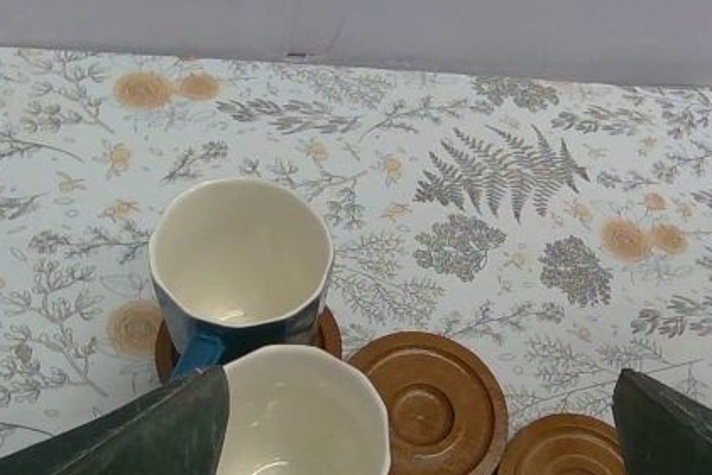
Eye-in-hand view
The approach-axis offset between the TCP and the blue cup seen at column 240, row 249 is 0.150 m.
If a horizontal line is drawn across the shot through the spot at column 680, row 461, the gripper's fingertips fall above it.
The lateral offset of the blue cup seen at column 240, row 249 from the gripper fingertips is 0.093 m left.
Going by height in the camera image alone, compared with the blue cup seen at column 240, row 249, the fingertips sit lower.
